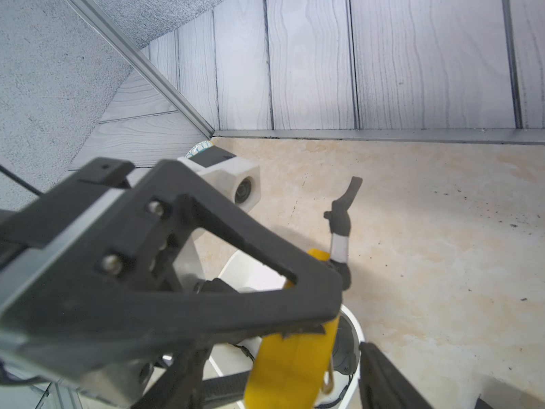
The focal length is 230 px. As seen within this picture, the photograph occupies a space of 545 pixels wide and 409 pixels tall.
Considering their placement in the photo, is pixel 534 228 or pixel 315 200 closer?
pixel 534 228

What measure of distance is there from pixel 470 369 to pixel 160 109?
2.584ft

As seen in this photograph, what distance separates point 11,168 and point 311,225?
62.6cm

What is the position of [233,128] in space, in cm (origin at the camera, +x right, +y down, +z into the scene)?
(-11.5, -21.1, 71.1)

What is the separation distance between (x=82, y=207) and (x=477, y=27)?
1.310 ft

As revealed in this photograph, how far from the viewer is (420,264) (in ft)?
0.96

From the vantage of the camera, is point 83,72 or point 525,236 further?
point 83,72

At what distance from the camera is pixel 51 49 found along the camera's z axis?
0.52m

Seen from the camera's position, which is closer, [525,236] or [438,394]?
[438,394]

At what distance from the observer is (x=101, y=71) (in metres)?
0.58

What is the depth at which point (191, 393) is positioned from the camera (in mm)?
77

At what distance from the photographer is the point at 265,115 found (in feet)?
1.94

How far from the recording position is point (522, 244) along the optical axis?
25.0cm

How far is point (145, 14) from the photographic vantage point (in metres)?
0.51

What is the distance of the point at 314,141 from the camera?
0.49 metres

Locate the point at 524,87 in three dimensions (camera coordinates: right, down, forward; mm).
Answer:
(315, -136, 280)

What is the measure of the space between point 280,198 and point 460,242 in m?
0.30
